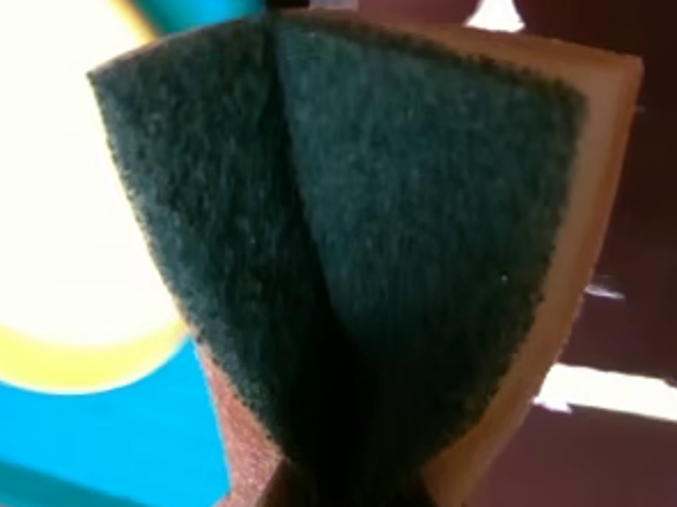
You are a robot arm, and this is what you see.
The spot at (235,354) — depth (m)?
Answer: Estimated at 0.086 m.
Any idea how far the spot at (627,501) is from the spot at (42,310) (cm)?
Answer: roughly 24.0 cm
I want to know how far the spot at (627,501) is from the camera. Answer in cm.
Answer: About 25.3 cm from the camera.
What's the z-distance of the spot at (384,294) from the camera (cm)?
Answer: 8.7 cm or so.
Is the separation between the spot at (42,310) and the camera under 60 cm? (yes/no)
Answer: Yes.
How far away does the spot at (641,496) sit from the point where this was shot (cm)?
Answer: I'd say 25.0 cm.
